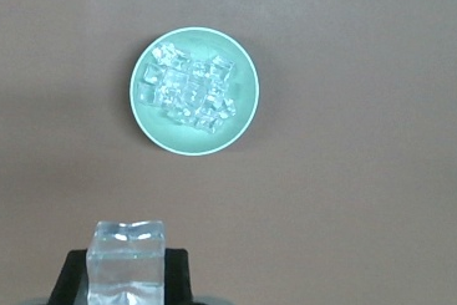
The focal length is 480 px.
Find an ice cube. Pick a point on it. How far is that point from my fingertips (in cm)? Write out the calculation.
Where the fingertips would meet: at (126, 275), depth: about 16.4 cm
Ice cube: at (127, 264), depth: about 14.4 cm
Ahead = object depth - fingertip depth = 14.4 - 16.4 = -2.0 cm
Right of the fingertips: about 0.2 cm
Down from the fingertips: about -1.0 cm
Straight-line distance = sqrt(ahead^2 + right^2 + down^2) = sqrt((-2.0)^2 + 0.2^2 + (-1.0)^2) = 2.2 cm
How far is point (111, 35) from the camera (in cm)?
54.3
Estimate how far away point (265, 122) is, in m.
0.564
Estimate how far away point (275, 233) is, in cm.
58.4
